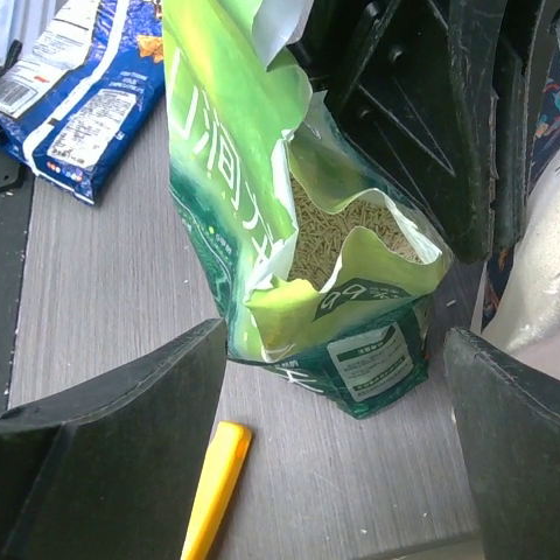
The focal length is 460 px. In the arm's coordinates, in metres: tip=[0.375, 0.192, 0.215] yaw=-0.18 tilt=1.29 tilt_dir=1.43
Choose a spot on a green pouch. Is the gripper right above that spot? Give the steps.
Green pouch: at (219, 177)
Going straight down, the gripper lands at: (380, 413)
Offset right in the picture: about -0.065 m
Offset up in the picture: about 0.096 m
Picture right, in the arm's axes = (cos(yaw), sin(yaw)) = (cos(-0.18), sin(-0.18)) = (0.984, -0.179)
Picture up, in the arm's axes = (-sin(yaw), cos(yaw)) = (0.179, 0.984)
Move = offset right * picture right + offset up * picture up = -0.065 * (0.984, -0.179) + 0.096 * (0.179, 0.984) = (-0.047, 0.106) m
Target = tip + move = (0.375, 0.192) + (-0.047, 0.106) = (0.328, 0.298) m
Distance to move = sqrt((-0.047)^2 + 0.106^2) = 0.116 m
Lined up (within 0.02 m)? 0.116 >= 0.02, so no
